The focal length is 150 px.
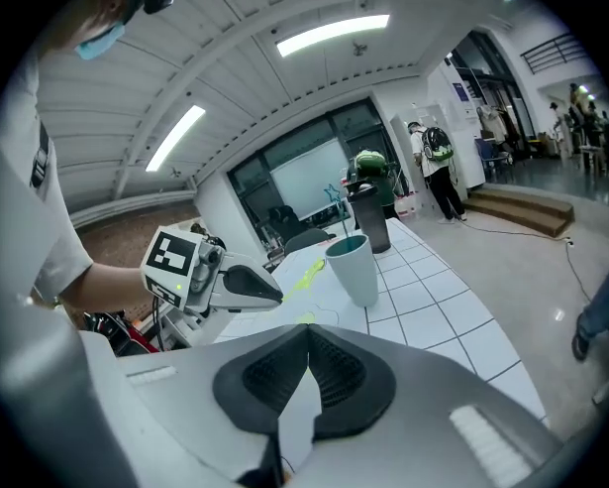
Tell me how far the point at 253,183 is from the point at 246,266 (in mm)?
3664

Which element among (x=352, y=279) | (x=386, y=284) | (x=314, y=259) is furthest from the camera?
(x=314, y=259)

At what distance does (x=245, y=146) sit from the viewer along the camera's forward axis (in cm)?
267.9

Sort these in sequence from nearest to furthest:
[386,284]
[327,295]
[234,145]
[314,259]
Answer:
[386,284] → [327,295] → [314,259] → [234,145]

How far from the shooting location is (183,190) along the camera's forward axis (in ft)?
9.208

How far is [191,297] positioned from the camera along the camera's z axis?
0.162 meters

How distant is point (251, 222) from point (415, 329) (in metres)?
3.824

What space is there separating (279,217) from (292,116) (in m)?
2.062

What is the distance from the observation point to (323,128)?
106.85 inches

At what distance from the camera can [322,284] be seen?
0.411 meters

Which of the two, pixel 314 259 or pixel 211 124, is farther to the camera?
pixel 211 124

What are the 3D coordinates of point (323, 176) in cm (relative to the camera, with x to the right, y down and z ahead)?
(39.7, -146.4, 306.4)

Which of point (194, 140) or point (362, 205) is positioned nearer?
point (362, 205)

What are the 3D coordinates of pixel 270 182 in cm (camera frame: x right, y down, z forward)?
(-77.3, -141.6, 326.8)

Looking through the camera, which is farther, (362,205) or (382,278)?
(362,205)

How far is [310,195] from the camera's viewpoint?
128.63 inches

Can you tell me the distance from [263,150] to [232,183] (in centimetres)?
113.9

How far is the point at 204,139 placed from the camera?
6.950 ft

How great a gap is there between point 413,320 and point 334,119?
3.654 m

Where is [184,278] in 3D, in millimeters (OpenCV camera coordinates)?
(-142, 39, 149)

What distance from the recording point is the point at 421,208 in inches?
92.71

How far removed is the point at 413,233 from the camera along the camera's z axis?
41.8 centimetres

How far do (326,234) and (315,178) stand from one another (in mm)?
2228
